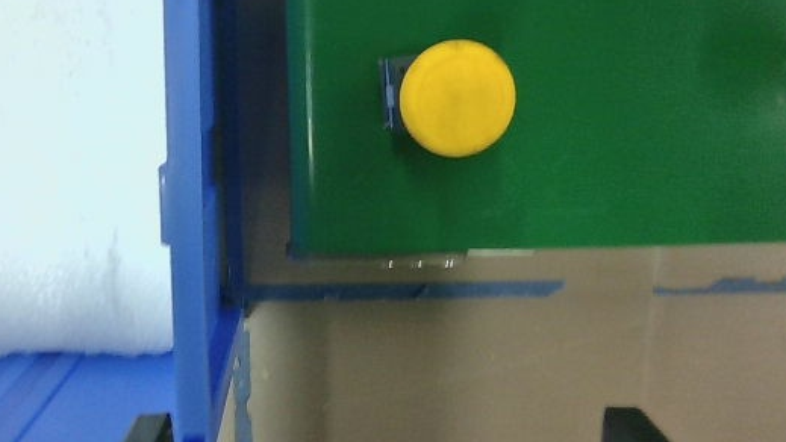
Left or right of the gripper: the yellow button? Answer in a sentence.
To grasp the yellow button, the jaws have to slide right.
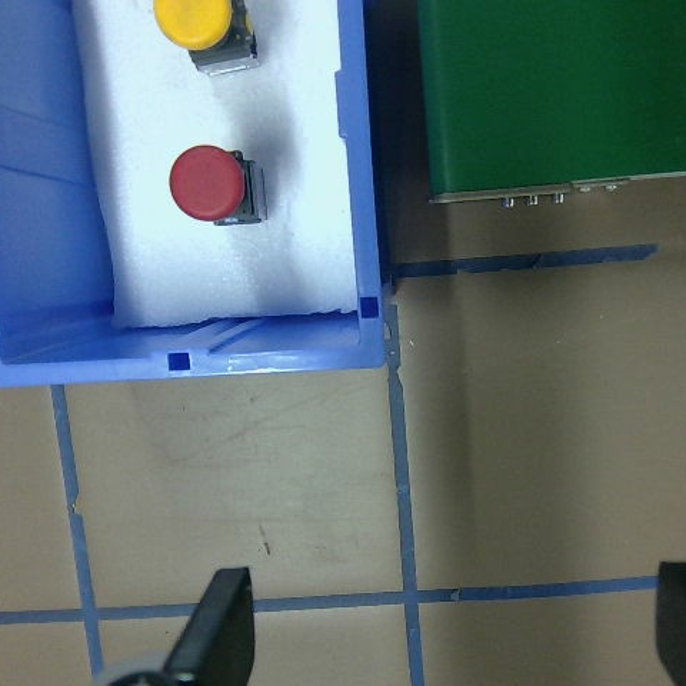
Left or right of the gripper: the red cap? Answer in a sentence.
To grasp the red cap, the jaws have to slide left.
